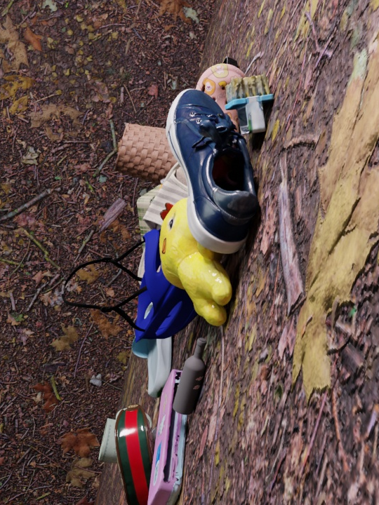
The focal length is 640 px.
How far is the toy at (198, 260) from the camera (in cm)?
87.1
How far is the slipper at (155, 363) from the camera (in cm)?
138.0
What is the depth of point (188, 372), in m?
0.883
